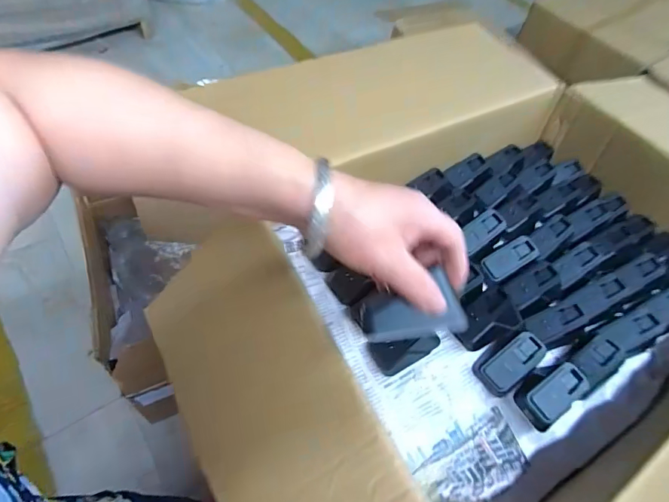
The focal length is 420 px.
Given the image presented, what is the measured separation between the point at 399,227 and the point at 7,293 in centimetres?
129.9

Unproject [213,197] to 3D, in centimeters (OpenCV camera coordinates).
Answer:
(-7.5, -3.3, 26.3)

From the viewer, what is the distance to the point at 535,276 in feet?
1.577

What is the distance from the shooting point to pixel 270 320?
0.369 m

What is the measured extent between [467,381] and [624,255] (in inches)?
10.46

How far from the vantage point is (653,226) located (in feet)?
1.811

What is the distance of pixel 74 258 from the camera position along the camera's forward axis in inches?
48.57

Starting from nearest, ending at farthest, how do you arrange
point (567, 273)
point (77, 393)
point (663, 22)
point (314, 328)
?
1. point (314, 328)
2. point (567, 273)
3. point (77, 393)
4. point (663, 22)

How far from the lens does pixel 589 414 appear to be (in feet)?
1.417

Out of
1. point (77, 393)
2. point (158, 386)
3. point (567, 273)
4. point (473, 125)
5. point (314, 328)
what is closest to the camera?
point (314, 328)

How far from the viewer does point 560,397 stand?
403mm

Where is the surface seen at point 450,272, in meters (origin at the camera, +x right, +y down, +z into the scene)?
(0.080, 0.015, 0.290)

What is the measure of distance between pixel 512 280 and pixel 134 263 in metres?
0.918

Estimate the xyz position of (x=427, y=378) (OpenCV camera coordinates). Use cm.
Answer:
(9.5, 13.0, 43.4)

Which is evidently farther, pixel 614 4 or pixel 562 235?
pixel 614 4

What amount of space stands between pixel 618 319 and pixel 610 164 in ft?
0.800

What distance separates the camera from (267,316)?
371 mm

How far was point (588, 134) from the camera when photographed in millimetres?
615

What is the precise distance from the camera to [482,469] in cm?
39.9

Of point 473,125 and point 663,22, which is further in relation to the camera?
point 663,22

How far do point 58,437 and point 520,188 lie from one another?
1097 millimetres

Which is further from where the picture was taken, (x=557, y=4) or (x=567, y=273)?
(x=557, y=4)

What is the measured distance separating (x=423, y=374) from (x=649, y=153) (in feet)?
1.427
